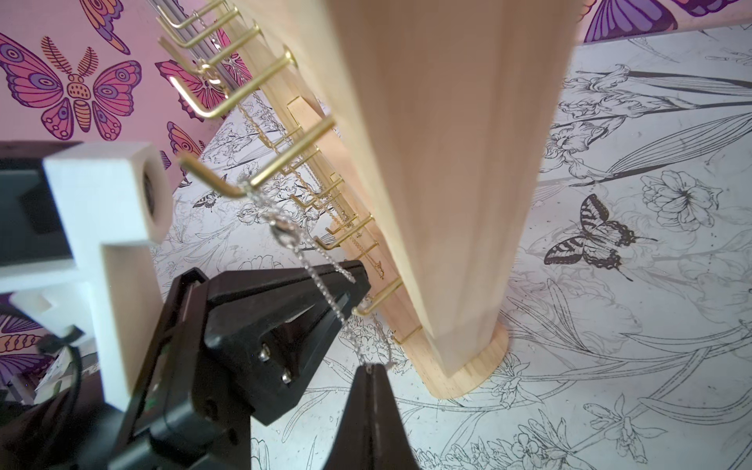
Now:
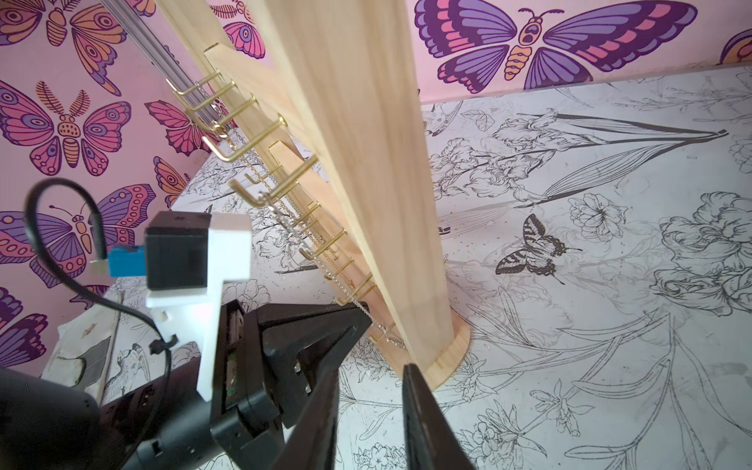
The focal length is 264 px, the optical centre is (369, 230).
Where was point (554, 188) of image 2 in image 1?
[622, 163]
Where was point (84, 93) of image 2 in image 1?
[91, 50]
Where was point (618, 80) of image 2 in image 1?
[715, 27]
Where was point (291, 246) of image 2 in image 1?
[308, 221]
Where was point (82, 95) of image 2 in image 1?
[90, 53]
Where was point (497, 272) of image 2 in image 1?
[546, 261]
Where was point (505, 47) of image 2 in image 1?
out of view
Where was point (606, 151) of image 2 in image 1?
[695, 117]
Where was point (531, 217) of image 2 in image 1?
[591, 198]
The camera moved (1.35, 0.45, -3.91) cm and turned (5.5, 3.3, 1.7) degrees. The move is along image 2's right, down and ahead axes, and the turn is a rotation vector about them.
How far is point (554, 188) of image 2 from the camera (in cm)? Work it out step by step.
Same point in image 1: (622, 163)
Lens distortion: small
Corrected for the turn = (622, 163) rotated by (-5.5, -3.3, -1.7) degrees = (588, 185)
Parallax in x = 588 - 554 = 34 px
Pixels from centre = 588 - 369 = 219 px
Depth = (focal length * move right - pixels from centre * move ahead) / parallax = (264 * 1.35 - 219 * (-3.91)) / 34 = (356.4 - (-856.29)) / 34 = 1212.69 / 34 = 35.7 cm
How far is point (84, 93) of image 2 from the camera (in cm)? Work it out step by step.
Same point in image 1: (91, 50)
Lens distortion: small, but non-square pixels can throw off triangulation
Depth ~ 55.4 cm
